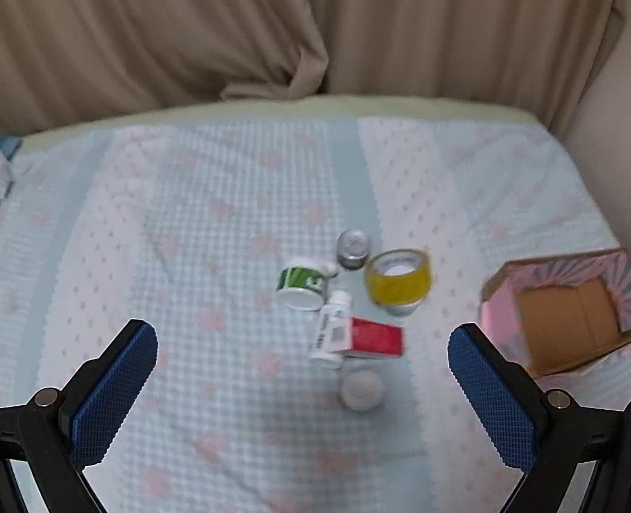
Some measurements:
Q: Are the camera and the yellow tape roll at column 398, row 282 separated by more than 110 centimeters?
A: Nope.
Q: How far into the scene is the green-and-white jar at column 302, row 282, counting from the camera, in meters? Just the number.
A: 0.522
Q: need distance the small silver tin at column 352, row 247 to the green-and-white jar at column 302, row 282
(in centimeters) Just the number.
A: 11.6
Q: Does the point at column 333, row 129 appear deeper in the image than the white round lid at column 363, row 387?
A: Yep.
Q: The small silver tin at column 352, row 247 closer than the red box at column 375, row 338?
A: Nope.
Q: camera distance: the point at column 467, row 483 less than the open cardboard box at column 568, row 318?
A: Yep.
